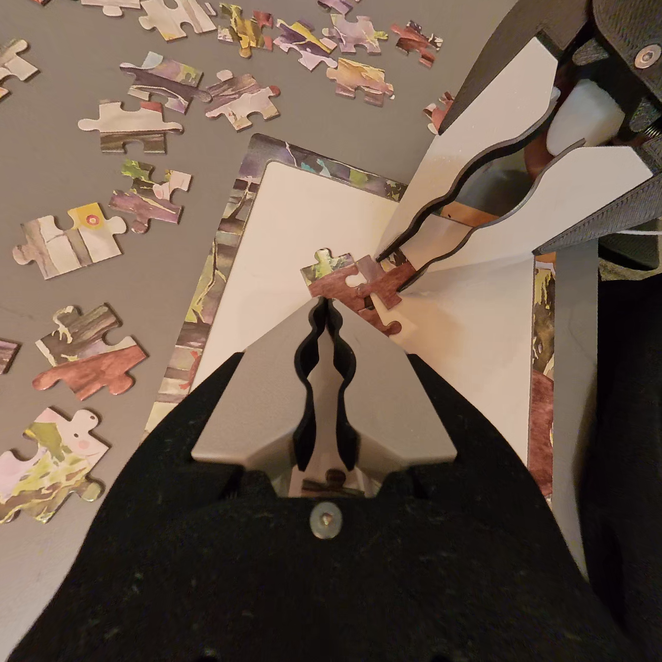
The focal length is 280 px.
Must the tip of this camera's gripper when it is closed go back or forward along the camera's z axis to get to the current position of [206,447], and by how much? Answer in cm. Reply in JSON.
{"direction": "back", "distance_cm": 8.6}

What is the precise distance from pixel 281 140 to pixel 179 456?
0.184 m

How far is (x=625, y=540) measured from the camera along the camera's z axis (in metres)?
0.136

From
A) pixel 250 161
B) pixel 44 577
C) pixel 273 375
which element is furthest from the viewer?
pixel 250 161

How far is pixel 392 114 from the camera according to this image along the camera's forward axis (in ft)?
0.634

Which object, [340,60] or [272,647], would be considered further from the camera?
[340,60]

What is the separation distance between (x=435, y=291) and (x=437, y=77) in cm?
17.2

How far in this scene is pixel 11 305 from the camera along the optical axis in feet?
0.413

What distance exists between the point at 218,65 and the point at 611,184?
220 millimetres

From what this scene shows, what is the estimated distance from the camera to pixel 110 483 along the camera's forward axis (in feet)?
0.395

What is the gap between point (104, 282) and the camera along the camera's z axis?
0.446 feet

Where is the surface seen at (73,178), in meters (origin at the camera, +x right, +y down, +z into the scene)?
(-0.132, -0.078, 0.142)

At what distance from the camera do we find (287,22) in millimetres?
191

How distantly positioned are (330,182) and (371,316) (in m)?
0.088

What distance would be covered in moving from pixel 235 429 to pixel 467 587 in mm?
55

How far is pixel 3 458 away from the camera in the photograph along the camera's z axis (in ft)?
0.373

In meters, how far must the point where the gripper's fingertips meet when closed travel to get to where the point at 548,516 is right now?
0.118

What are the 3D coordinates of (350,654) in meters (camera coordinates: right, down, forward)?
(0.003, 0.043, 0.037)

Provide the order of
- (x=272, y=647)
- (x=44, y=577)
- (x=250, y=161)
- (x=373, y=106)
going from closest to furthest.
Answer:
1. (x=272, y=647)
2. (x=44, y=577)
3. (x=250, y=161)
4. (x=373, y=106)

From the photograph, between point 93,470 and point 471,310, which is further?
point 471,310

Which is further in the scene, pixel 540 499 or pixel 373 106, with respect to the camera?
pixel 373 106

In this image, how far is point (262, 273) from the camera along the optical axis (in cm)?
15.2

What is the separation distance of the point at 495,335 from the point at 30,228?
0.834 feet

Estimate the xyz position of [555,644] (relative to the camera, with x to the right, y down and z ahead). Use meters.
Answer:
(0.031, 0.043, 0.038)

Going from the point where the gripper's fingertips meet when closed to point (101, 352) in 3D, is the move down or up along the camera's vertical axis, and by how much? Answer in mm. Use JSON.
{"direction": "down", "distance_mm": 25}

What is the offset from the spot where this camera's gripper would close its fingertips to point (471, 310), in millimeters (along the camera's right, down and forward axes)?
(88, 2, 20)

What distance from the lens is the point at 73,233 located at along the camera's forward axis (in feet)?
0.448
